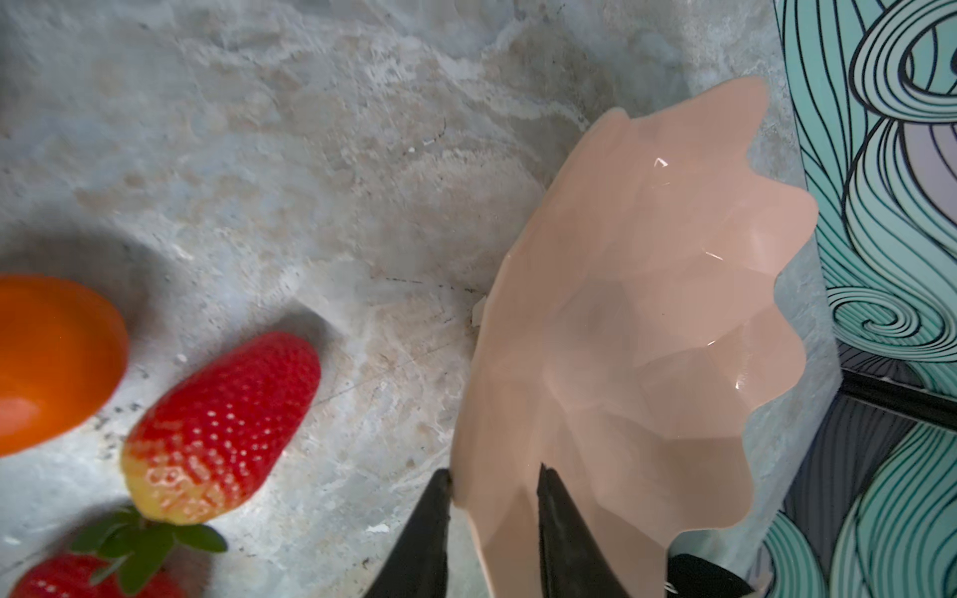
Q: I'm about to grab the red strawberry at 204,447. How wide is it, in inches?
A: 1.5 inches
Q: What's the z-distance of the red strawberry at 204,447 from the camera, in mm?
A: 99 millimeters
